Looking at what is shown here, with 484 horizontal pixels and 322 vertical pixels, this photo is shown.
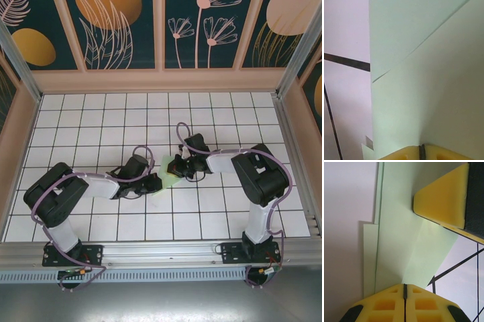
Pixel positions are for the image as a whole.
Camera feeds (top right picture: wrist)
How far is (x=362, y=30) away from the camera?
102 mm

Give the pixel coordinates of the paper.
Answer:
(469, 51)

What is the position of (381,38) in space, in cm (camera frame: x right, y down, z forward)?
(-0.8, -1.6, 9.4)

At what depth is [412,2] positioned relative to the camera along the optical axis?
75 millimetres

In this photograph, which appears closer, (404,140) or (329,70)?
(404,140)

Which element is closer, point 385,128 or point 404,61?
point 404,61

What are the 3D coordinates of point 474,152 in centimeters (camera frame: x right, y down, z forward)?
(2.2, 2.2, 7.7)

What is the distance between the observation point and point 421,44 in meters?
0.079

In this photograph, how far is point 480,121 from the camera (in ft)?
0.233

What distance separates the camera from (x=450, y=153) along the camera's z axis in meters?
0.082

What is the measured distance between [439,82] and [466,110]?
0.039 feet

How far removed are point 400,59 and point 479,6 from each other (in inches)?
1.49

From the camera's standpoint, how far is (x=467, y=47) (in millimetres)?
66

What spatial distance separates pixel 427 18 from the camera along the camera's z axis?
0.073m

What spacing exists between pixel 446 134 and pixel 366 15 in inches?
2.10

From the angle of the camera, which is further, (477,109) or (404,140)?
(404,140)

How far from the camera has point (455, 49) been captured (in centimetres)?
6.9

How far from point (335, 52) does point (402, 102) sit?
0.164ft
